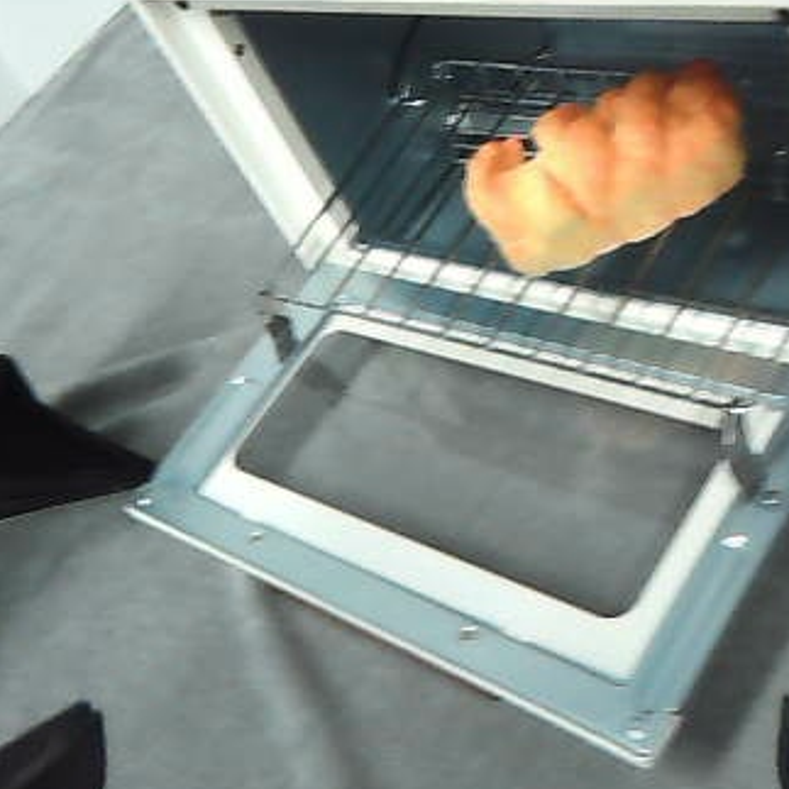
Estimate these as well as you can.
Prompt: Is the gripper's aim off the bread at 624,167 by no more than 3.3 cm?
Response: No

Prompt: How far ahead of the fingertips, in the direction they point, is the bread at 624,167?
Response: About 31.3 cm

